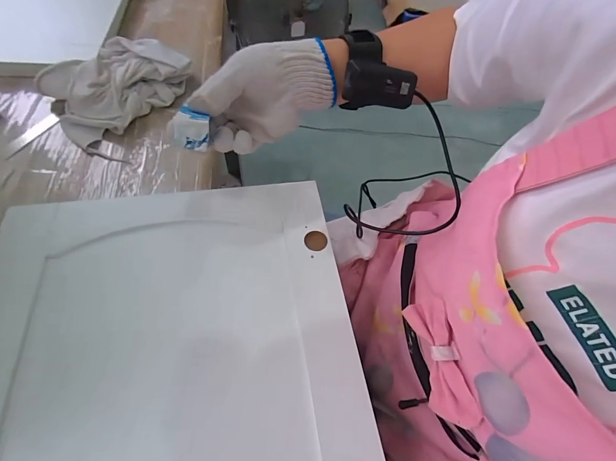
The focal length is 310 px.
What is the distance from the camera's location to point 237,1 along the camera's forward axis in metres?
1.797

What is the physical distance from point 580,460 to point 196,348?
11.11 inches

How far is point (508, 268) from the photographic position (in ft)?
0.630

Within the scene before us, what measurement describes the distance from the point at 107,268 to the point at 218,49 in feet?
1.383

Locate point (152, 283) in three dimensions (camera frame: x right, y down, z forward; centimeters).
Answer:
(-16.2, 5.5, 32.5)

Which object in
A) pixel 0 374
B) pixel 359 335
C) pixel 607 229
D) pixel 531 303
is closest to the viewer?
pixel 607 229

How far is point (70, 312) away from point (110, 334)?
0.043 m

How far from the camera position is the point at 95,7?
0.616 metres

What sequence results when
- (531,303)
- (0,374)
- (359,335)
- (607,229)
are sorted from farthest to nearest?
(359,335) > (0,374) > (531,303) > (607,229)

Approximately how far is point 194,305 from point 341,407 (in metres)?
0.172

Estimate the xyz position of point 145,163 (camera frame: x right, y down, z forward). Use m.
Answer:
(-0.205, -0.085, 0.395)

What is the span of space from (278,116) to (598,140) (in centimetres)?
23.6

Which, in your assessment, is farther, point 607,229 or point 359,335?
point 359,335

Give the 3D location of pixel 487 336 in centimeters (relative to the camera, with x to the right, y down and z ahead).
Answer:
(10.8, 6.4, 18.8)

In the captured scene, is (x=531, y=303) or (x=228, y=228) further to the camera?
(x=228, y=228)

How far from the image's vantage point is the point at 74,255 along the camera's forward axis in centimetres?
31.6

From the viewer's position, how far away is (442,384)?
0.242 m

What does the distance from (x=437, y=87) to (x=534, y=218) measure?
0.735 feet

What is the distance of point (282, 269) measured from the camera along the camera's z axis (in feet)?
1.107

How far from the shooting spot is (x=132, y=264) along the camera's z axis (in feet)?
1.071

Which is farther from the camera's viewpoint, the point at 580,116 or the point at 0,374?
the point at 0,374

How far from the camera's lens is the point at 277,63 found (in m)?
0.274

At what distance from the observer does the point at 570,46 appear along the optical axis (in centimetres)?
16.7
